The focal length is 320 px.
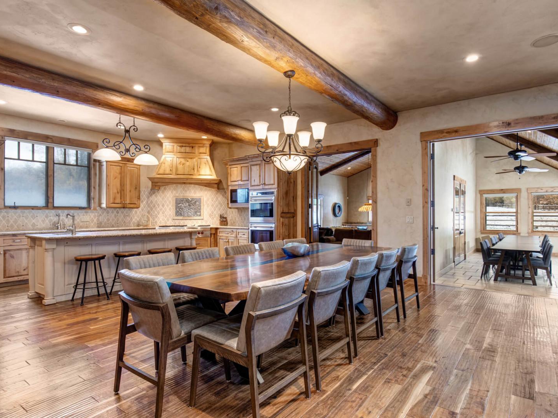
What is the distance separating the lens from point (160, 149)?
8.18 metres

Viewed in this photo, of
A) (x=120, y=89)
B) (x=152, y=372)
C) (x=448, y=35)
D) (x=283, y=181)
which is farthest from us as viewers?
(x=283, y=181)

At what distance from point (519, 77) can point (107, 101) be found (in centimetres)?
549

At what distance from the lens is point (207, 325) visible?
214 centimetres

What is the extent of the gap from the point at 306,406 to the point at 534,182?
449 inches

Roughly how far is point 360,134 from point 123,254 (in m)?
4.47

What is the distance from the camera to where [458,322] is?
3.42 m

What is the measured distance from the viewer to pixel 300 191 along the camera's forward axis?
22.0ft

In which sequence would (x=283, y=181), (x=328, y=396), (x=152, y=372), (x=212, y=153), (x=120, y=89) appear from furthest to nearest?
(x=212, y=153) > (x=283, y=181) > (x=120, y=89) > (x=152, y=372) > (x=328, y=396)

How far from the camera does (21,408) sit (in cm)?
207

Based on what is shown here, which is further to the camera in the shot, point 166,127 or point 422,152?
point 166,127

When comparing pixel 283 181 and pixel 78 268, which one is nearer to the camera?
pixel 78 268

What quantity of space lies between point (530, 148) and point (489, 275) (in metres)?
5.50

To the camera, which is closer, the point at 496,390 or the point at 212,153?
the point at 496,390

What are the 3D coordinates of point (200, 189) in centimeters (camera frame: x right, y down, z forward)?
(-200, -50, 826)

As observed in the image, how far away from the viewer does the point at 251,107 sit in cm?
534

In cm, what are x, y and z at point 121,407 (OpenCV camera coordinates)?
(-99, 125, 205)

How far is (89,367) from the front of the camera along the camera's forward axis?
260 centimetres

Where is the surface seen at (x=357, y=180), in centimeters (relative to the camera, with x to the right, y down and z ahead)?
(348, -128, 1392)

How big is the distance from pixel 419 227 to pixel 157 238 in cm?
441

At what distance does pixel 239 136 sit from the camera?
6.60m

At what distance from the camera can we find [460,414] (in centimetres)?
189

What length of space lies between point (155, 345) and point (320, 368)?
127 cm
